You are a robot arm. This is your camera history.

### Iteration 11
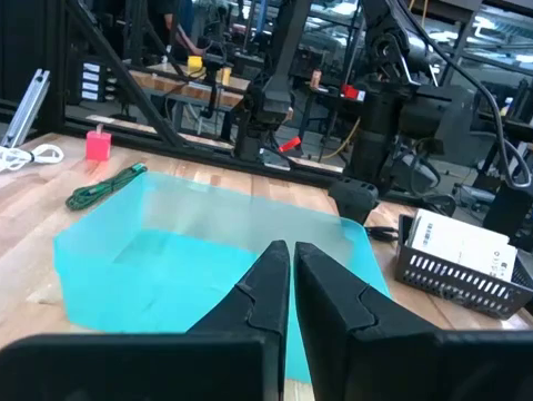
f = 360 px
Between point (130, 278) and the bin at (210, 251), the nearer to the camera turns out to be point (130, 278).
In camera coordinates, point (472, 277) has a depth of 401 mm.
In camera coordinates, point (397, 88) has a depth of 429 mm.

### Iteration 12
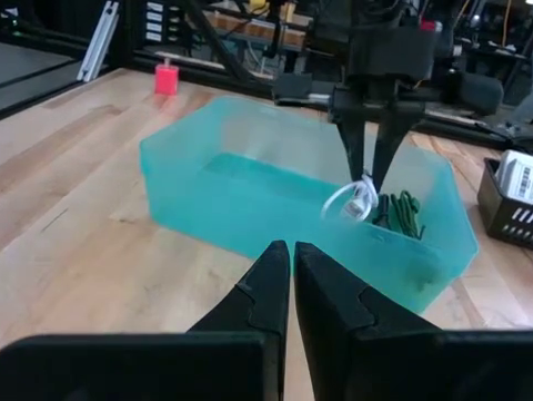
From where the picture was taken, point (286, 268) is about 86 mm away.
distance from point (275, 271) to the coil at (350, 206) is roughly 218 mm
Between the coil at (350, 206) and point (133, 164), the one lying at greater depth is point (133, 164).

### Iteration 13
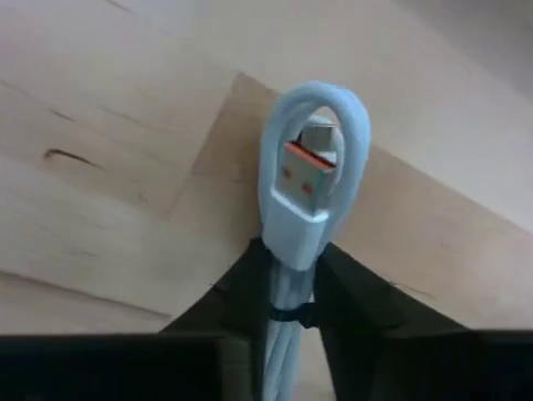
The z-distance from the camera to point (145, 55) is 81 mm.
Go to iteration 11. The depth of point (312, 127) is 4185 mm.
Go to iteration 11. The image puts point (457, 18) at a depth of 4332 mm.
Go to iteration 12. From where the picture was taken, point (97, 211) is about 301 mm away.
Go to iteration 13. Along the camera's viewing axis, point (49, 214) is 93 mm out.
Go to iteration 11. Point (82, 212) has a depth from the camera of 425 mm.
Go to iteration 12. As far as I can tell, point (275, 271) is 84 mm from the camera.
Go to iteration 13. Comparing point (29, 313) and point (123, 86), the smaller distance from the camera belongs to point (123, 86).
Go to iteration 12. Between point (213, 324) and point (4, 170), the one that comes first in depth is point (213, 324).
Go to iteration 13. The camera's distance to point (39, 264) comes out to 98 mm.
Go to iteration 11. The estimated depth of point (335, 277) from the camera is 81 mm.
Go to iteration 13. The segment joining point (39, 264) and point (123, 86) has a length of 55 mm.
